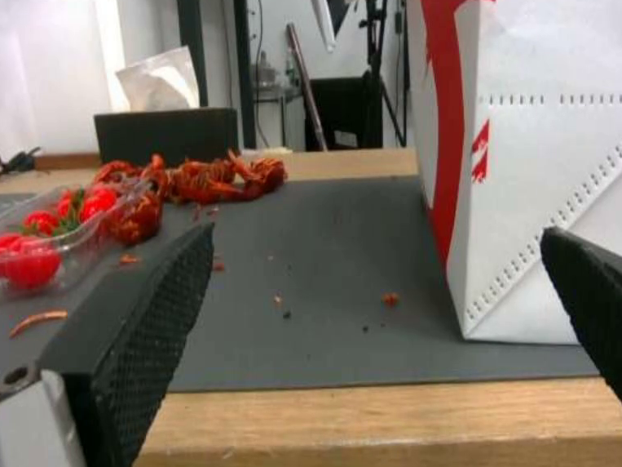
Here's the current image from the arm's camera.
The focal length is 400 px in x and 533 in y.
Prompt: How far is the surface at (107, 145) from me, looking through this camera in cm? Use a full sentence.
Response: The scene depth at the surface at (107, 145) is 71.7cm.

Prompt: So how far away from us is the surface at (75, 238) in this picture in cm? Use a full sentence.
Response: From where the picture was taken, the surface at (75, 238) is about 32.2cm away.

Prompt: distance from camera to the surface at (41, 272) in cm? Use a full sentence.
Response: By my estimate, the surface at (41, 272) is 31.2cm from the camera.

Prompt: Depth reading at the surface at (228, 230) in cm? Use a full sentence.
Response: The depth of the surface at (228, 230) is 43.3cm.

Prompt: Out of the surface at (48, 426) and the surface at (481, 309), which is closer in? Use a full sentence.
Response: Of the surface at (48, 426) and the surface at (481, 309), the camera is closer to the surface at (48, 426).

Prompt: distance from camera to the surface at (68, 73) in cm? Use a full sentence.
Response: The estimated depth of the surface at (68, 73) from the camera is 79.4cm.

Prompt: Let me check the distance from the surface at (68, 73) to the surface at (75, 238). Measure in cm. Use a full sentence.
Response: The straight-line distance between the surface at (68, 73) and the surface at (75, 238) is 60.0cm.

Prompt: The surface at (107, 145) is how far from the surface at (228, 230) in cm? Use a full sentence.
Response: Measured point to point, the surface at (228, 230) and the surface at (107, 145) are 40.7cm apart.

